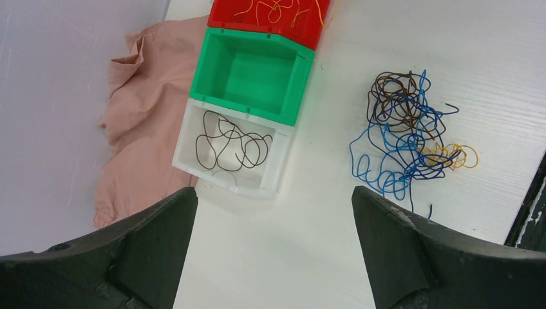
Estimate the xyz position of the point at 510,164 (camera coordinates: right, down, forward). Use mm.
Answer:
(288, 11, 340)

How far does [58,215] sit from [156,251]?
653mm

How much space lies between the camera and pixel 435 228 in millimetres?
88

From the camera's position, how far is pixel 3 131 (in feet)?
1.530

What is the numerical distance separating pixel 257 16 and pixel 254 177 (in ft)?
0.921

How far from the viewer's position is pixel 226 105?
432 mm

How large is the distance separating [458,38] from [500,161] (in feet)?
0.561

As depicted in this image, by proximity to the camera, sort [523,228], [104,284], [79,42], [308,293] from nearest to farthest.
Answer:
[104,284] < [523,228] < [308,293] < [79,42]

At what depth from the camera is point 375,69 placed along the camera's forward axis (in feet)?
1.360

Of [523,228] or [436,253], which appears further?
[523,228]

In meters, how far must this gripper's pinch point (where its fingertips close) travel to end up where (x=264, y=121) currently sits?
0.277

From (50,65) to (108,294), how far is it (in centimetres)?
58.9

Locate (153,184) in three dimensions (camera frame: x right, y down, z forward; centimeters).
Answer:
(-25.0, 5.8, 56.0)

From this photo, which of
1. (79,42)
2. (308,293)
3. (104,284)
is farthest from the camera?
(79,42)

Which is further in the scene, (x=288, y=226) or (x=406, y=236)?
(x=288, y=226)

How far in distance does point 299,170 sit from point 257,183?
76 mm

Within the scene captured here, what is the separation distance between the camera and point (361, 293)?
1.344 ft

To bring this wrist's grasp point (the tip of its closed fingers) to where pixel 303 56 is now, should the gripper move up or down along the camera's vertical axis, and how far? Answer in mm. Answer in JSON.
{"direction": "up", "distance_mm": 168}

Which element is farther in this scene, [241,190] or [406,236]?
[241,190]

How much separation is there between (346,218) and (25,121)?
57.5 centimetres

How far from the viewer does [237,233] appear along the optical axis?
507mm

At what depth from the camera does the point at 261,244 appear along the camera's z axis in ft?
1.591

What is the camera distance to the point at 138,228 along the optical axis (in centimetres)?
8.8

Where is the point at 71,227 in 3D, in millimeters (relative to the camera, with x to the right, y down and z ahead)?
(-463, 162, 619)

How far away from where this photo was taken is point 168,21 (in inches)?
22.52

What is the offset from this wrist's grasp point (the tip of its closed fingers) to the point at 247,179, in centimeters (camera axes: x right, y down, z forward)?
(-5.2, 2.4, 35.1)

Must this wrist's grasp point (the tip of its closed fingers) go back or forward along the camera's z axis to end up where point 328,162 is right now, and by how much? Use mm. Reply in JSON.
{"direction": "forward", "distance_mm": 291}
